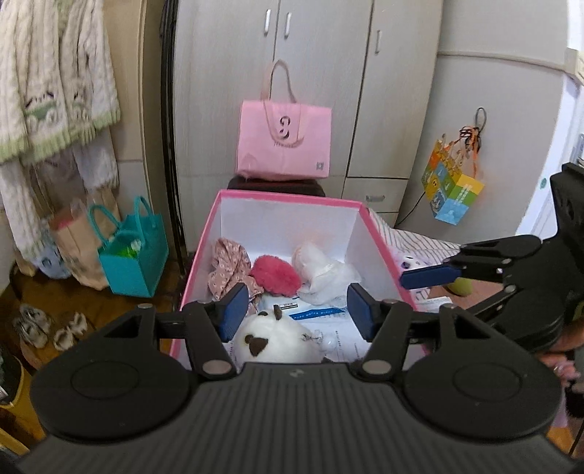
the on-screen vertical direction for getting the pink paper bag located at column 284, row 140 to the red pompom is down
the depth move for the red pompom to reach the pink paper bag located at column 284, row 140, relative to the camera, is farther
